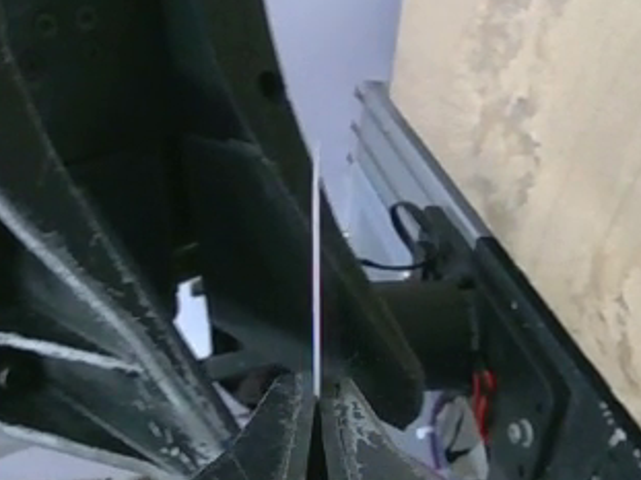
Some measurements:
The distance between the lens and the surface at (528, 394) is 0.43 meters.
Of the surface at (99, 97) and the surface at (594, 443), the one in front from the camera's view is the surface at (99, 97).
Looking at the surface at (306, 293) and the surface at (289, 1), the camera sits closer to the surface at (306, 293).
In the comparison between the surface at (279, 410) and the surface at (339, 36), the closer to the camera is the surface at (279, 410).
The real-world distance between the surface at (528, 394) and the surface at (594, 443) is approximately 0.05 meters.
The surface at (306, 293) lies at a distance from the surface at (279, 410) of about 0.08 meters.
